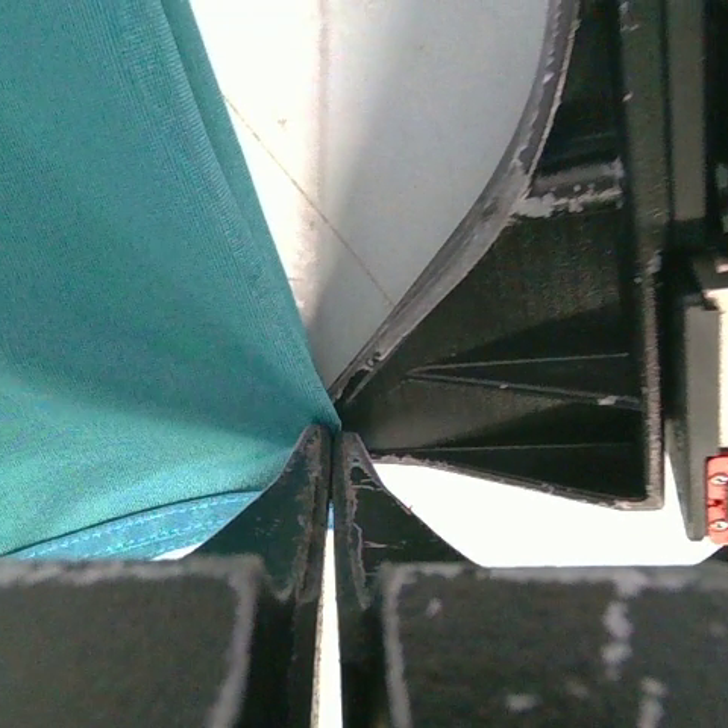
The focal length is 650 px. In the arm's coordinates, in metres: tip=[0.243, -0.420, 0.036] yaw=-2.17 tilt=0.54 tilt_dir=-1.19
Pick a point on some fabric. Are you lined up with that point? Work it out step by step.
Fabric: at (5, 363)
Going straight down, the gripper lands at: (320, 421)
Error right in the image ≈ -0.066 m
Error up in the image ≈ 0.023 m
Image right, in the arm's axes = (cos(yaw), sin(yaw)) = (cos(-2.17), sin(-2.17)) = (-0.564, -0.826)
Image up, in the arm's axes = (-sin(yaw), cos(yaw)) = (0.826, -0.564)
Move = error right × image right + error up × image up = -0.066 × (-0.564, -0.826) + 0.023 × (0.826, -0.564) = (0.056, 0.042) m
Target = tip + move = (0.243, -0.420) + (0.056, 0.042) = (0.299, -0.378) m
Length of the move = √(0.056² + 0.042²) = 0.070 m
Lined up (within 0.02 m)? 0.070 ≥ 0.02, so no
